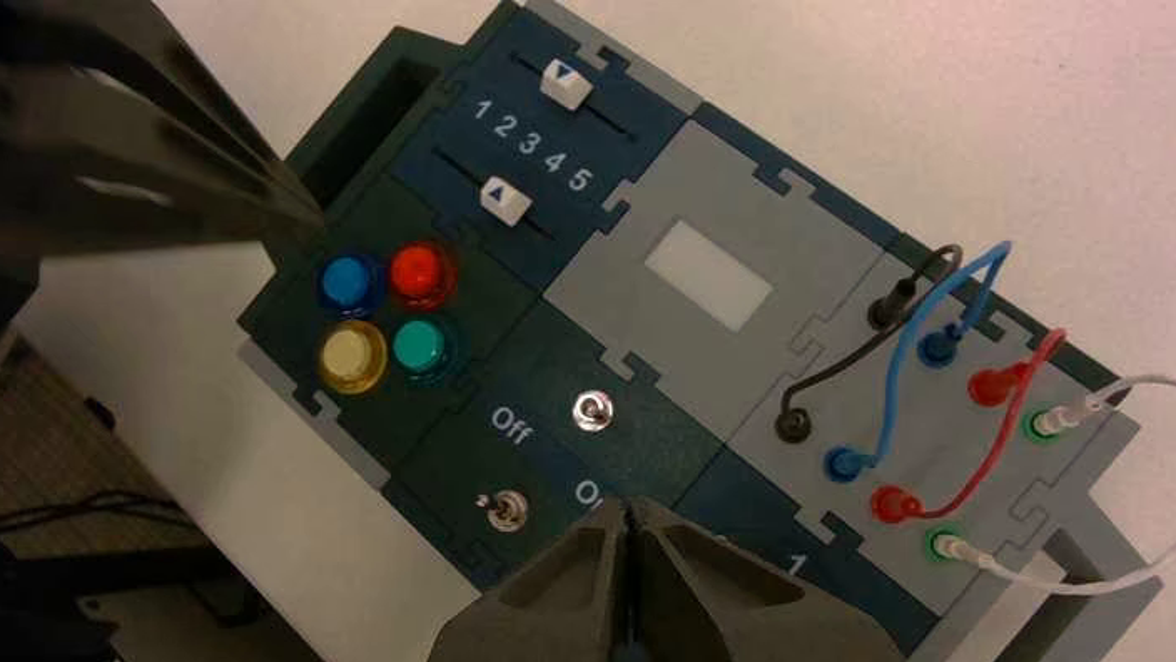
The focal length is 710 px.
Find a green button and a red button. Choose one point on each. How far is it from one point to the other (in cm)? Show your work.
Green button: pixel (421, 335), depth: about 30.2 cm
Red button: pixel (421, 266), depth: about 30.6 cm
Gap in the image plane: about 3.0 cm
Depth gap = 30.6 - 30.2 = 0.4 cm
Total distance = sqrt(gap in the image plane^2 + depth gap^2) = sqrt(3.0^2 + 0.4^2) = 3.0 cm
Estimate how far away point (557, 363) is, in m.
0.298
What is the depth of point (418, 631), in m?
0.374
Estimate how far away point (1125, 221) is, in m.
0.343
